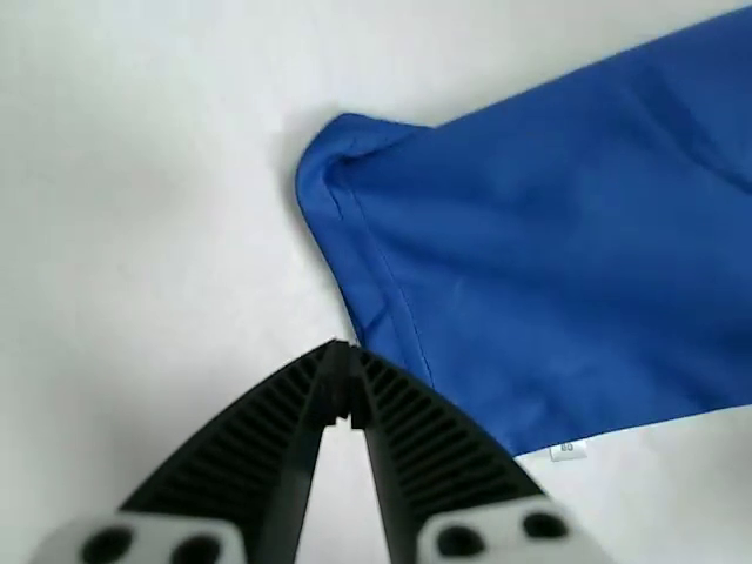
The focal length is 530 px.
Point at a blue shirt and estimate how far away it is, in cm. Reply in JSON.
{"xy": [554, 272], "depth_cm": 20.5}
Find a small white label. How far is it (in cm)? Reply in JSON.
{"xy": [566, 448], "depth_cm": 22.6}
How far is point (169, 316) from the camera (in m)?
0.223
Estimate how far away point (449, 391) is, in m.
0.223
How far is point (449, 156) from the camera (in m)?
0.195
